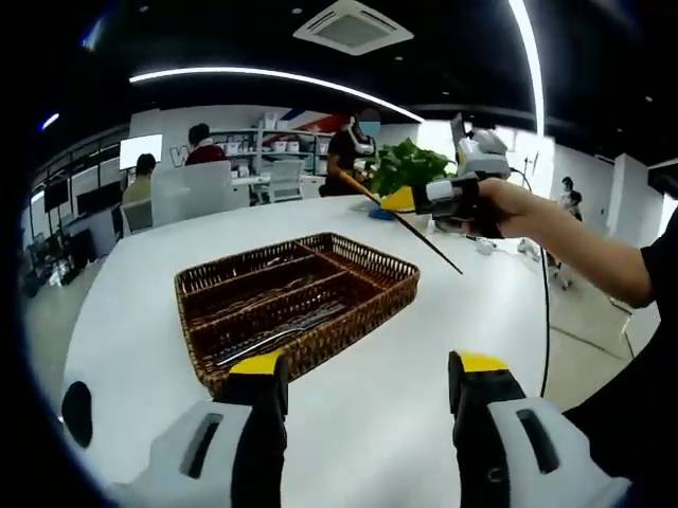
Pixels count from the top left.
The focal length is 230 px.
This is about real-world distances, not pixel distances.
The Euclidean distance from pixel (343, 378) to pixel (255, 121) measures 552.9 centimeters.
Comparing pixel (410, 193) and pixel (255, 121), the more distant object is pixel (255, 121).
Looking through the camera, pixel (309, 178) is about 285.3 centimeters away.
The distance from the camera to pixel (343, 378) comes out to 22.0 centimeters.
